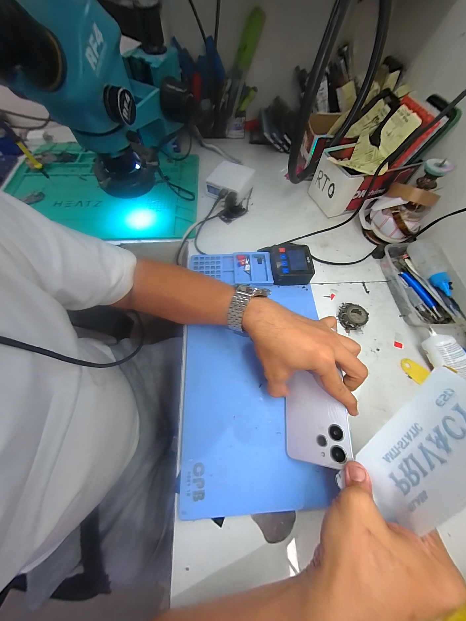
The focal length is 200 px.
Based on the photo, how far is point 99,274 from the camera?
10.31 inches

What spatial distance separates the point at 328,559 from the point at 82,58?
1.650ft

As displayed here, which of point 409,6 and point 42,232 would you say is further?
point 409,6

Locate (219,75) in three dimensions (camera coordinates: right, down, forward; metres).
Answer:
(-0.036, -0.636, 0.550)

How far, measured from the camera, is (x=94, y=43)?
0.673 ft

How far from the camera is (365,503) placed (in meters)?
0.165

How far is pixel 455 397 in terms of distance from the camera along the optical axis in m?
0.166

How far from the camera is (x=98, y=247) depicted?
267 mm

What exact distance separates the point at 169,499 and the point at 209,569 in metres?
0.219

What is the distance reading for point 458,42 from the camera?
0.357 meters

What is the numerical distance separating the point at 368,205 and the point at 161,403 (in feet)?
2.078

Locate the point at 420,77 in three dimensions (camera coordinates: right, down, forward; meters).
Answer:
(0.385, -0.479, 0.416)

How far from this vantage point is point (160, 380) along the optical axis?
1.483 ft

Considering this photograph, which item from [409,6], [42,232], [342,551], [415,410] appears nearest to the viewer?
[342,551]

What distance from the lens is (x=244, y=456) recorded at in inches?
10.29

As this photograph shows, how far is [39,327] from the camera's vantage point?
0.199 metres

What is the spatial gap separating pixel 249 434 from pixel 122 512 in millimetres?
291

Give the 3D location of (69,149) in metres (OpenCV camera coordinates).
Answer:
(-0.454, -0.448, 0.563)

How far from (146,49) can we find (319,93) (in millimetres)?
361

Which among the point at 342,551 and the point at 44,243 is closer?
the point at 342,551

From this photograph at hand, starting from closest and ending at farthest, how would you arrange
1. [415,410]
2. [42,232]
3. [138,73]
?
[415,410] → [42,232] → [138,73]

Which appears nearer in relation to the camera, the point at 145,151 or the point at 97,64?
the point at 97,64

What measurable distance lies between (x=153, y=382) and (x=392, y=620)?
42.1 centimetres
